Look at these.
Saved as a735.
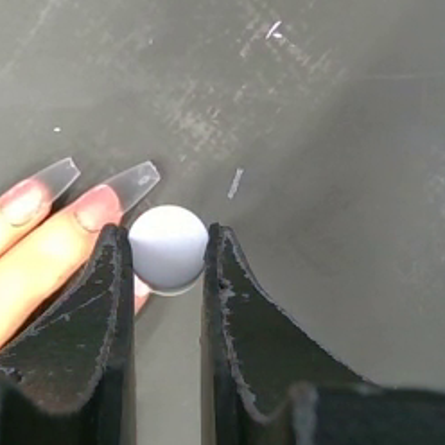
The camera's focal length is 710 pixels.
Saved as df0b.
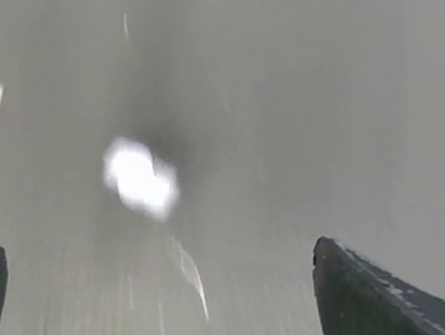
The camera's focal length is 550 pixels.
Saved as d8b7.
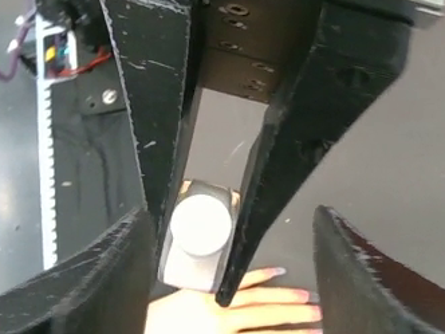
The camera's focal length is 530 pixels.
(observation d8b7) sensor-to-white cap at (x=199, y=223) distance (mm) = 136
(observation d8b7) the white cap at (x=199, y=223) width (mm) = 16
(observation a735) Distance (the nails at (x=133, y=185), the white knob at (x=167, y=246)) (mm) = 51
